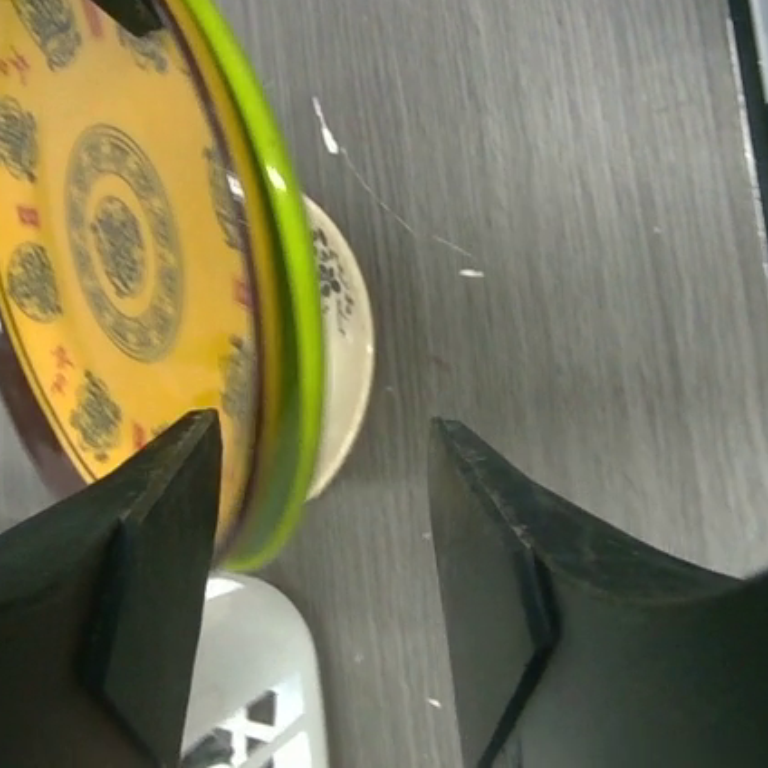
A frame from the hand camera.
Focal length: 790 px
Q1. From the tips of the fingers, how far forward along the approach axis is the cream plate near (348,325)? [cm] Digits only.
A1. 11.5

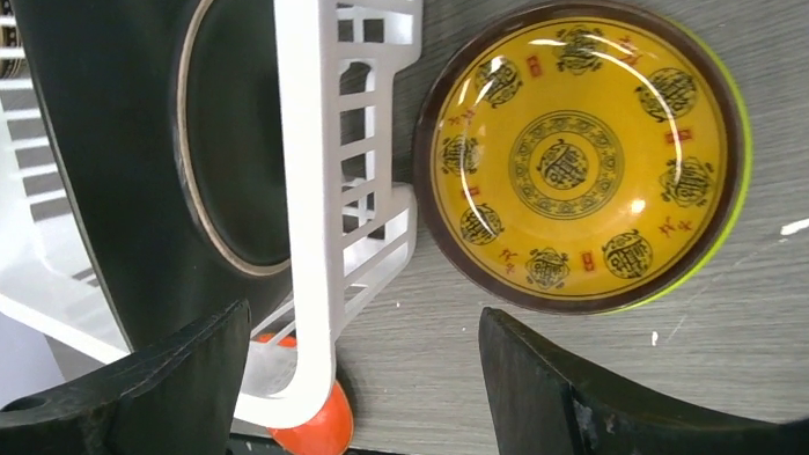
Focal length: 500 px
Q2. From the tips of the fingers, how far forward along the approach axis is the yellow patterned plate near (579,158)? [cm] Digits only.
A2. 11.2

